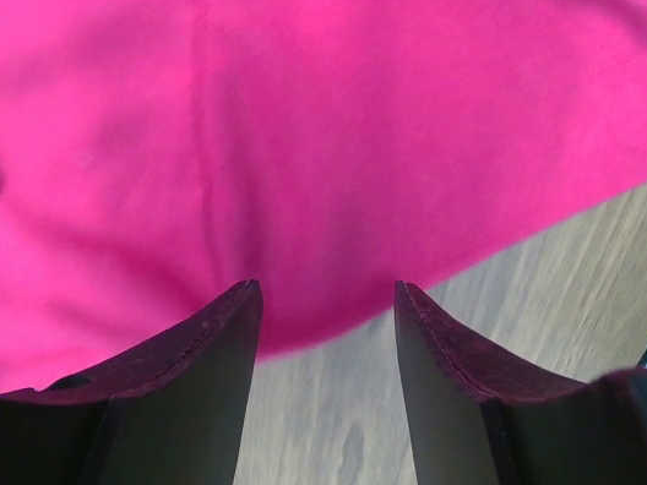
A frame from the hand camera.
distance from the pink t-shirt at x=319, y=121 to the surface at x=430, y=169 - 0.037 m
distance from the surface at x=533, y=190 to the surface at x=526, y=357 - 0.068 m
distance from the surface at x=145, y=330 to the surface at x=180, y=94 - 0.084 m
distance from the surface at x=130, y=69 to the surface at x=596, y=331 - 0.177 m
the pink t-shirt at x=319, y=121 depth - 0.139 m
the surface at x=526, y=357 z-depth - 0.177 m
